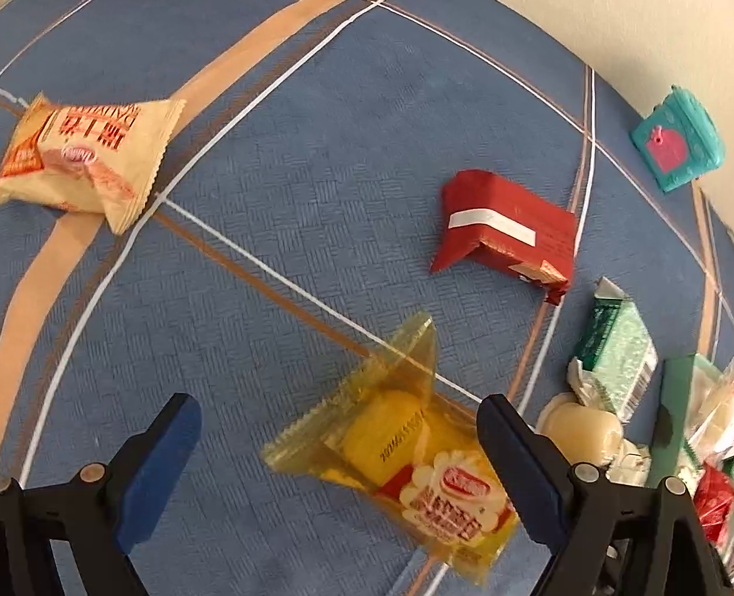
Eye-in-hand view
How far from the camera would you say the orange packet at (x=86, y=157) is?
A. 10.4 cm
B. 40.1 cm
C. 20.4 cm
A

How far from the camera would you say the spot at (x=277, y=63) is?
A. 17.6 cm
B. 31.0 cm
A

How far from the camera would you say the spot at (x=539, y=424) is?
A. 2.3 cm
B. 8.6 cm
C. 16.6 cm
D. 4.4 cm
C

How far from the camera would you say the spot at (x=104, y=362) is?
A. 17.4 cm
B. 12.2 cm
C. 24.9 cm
B

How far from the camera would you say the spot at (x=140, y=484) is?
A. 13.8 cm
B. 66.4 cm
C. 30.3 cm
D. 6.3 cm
D

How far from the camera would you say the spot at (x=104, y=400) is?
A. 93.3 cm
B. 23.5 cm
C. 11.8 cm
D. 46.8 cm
C

